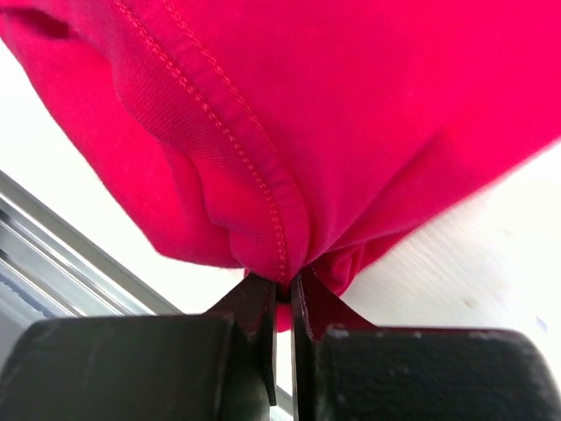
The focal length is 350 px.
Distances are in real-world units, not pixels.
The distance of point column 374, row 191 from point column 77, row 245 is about 0.18 m.
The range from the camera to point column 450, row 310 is 0.16 m.
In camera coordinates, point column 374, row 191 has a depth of 0.12 m.
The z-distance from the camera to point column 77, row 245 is 0.20 m.
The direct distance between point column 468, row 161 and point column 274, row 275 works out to 0.08 m.
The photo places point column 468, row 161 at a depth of 0.13 m.
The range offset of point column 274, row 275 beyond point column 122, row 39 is 0.02 m.
